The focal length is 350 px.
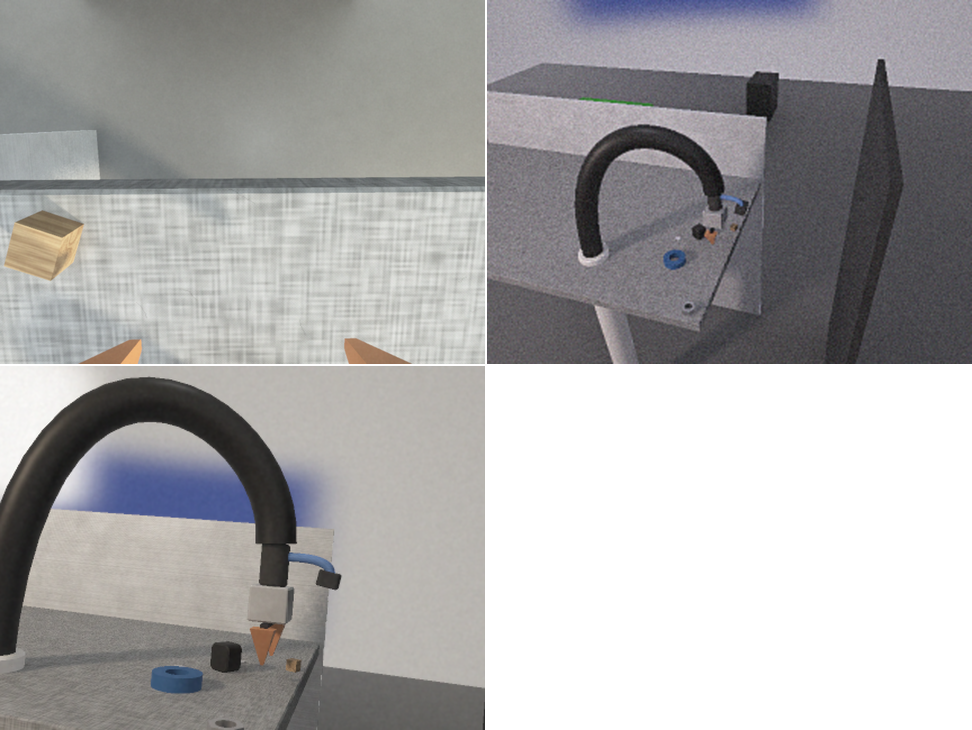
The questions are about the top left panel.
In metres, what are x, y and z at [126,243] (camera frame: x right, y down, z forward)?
(-0.050, 0.026, 0.149)

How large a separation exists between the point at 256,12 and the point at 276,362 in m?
0.93

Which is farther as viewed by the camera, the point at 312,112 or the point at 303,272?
the point at 312,112

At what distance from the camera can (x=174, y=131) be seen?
38.45 inches

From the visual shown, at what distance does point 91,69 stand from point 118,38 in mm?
110

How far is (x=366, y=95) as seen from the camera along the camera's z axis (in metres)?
0.96

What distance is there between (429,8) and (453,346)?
101.7cm

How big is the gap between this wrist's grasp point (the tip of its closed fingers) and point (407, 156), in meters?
0.99

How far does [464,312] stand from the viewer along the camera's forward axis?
0.15 metres

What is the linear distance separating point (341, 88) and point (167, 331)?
917mm

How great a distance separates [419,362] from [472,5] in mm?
1077

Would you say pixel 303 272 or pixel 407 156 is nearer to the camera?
pixel 303 272

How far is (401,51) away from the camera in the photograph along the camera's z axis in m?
0.94

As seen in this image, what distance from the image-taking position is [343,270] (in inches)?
5.95

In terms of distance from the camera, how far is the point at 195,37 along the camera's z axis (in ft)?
3.07

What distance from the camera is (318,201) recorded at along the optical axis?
146 mm

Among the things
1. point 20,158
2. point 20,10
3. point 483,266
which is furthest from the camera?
point 20,10

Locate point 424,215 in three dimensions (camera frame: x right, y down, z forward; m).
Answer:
(0.076, 0.014, 0.147)

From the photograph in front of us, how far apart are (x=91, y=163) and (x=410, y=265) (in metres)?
0.93

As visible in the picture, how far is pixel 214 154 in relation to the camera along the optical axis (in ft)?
3.24

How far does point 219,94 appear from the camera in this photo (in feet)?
3.15

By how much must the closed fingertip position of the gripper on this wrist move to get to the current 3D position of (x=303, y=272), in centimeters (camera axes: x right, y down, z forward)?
(2.6, -2.0, 2.4)

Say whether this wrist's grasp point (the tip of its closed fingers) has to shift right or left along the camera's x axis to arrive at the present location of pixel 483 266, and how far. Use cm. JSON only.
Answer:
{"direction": "right", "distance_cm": 10.4}

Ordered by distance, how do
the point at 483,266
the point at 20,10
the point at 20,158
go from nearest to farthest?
1. the point at 483,266
2. the point at 20,158
3. the point at 20,10

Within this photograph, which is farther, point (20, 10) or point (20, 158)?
point (20, 10)

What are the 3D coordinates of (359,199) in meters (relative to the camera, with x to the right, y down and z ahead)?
(0.049, 0.007, 0.146)
